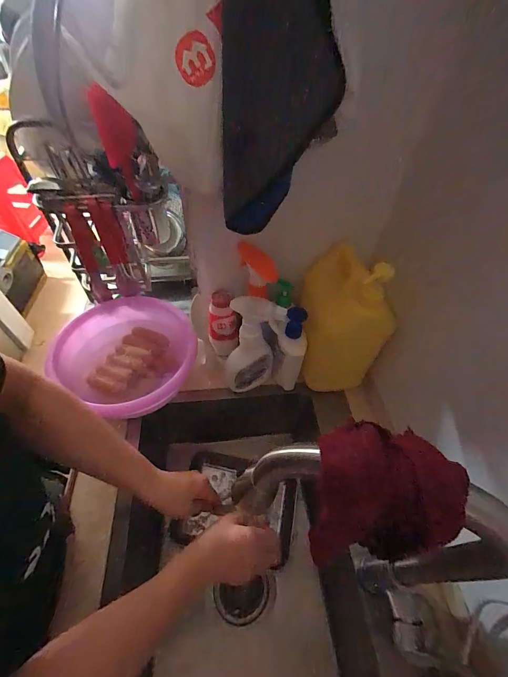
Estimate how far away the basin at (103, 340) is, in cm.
62.2
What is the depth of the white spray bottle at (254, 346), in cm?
57.9
